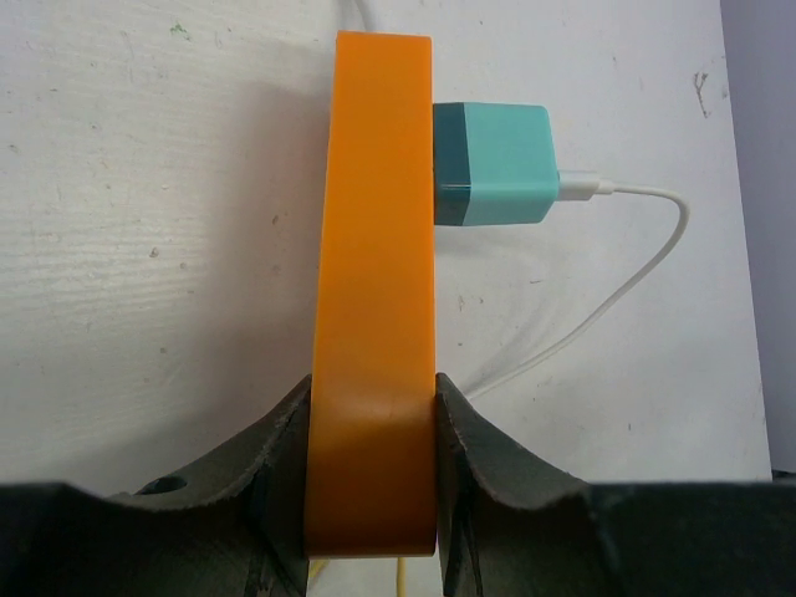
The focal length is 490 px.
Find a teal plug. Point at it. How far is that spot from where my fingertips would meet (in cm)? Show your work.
Where the fingertips would meet: at (379, 382), depth ≈ 14.8 cm
Teal plug: at (491, 164), depth ≈ 17.0 cm
Ahead = object depth - fingertip depth = 17.0 - 14.8 = 2.2 cm
Right of the fingertips ≈ 3.8 cm
Down from the fingertips ≈ -7.3 cm
Straight-line distance = √(ahead² + right² + down²) = √(2.2² + 3.8² + (-7.3)²) = 8.5 cm
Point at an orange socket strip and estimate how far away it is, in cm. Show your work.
Location: (379, 187)
Opposite edges: (370, 34), (370, 556)
Size in pixels = 556 - 34 = 522 px
Actual size ≈ 15.2 cm
Distance from the camera = focal length × actual size / size in pixels = 490 × 15.2 / 522 = 14.3 cm
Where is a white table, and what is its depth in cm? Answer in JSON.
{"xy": [149, 224], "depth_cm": 15.3}
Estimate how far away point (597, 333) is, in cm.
31.9
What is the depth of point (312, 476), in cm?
11.2
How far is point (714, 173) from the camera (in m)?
0.48
